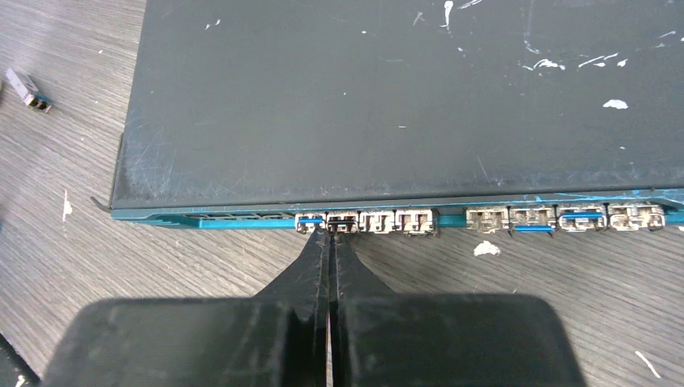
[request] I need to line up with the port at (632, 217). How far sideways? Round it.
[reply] Just about 10 centimeters to the right.
